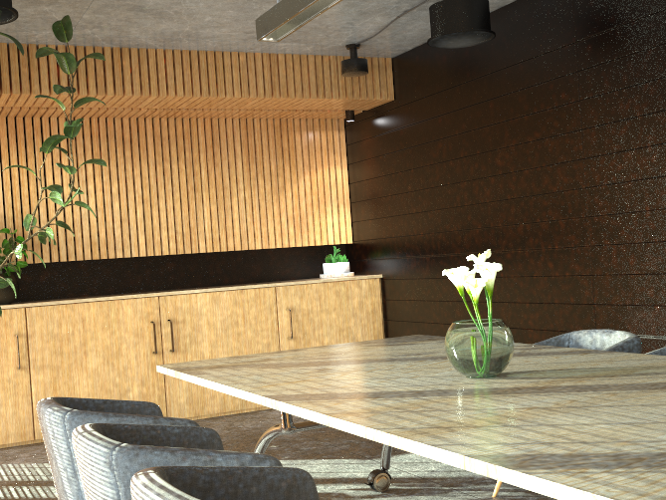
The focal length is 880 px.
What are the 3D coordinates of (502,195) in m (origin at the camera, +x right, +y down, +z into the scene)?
(1.45, -0.47, 7.62)

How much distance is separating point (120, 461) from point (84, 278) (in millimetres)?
6411

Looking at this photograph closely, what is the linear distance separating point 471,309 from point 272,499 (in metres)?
5.63

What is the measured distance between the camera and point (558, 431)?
2.59m

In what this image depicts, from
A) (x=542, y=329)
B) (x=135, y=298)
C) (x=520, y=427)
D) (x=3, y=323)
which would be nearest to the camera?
(x=520, y=427)

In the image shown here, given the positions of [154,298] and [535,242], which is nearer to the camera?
[535,242]

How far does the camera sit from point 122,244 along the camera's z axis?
8.97 meters

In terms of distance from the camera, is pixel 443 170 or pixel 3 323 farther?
pixel 443 170

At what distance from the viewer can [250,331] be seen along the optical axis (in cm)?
886

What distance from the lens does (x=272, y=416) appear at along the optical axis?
8485 mm

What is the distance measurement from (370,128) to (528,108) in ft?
8.61

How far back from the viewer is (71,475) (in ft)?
12.0

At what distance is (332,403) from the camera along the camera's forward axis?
3.36 meters

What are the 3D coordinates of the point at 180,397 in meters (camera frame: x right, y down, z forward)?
(-1.48, 1.43, 8.51)

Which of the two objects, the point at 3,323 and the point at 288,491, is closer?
the point at 288,491

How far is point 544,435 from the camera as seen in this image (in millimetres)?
2553

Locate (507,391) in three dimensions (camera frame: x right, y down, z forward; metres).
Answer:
(0.66, 0.54, 3.36)

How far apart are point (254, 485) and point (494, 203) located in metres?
5.44

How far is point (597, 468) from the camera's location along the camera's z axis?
2.14 m

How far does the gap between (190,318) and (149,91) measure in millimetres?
2206

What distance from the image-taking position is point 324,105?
910 centimetres

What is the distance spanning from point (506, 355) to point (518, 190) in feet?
12.9

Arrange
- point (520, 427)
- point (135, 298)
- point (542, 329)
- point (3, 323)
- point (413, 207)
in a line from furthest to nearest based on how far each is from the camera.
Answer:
1. point (413, 207)
2. point (135, 298)
3. point (3, 323)
4. point (542, 329)
5. point (520, 427)
